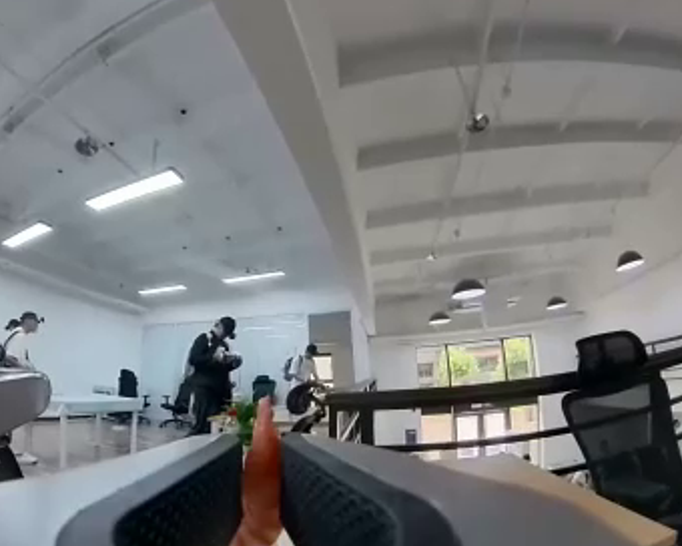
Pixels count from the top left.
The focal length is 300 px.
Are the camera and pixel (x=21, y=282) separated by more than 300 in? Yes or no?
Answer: No.
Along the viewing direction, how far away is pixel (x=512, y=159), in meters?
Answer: ~4.394 m.
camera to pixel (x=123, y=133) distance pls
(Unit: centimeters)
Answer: ~280.1 cm.
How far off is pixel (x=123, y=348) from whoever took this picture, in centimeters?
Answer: ~581.7 cm.
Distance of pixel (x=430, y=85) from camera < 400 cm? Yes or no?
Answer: Yes.
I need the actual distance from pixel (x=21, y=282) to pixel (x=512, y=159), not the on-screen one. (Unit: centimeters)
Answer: ~885.1 cm.
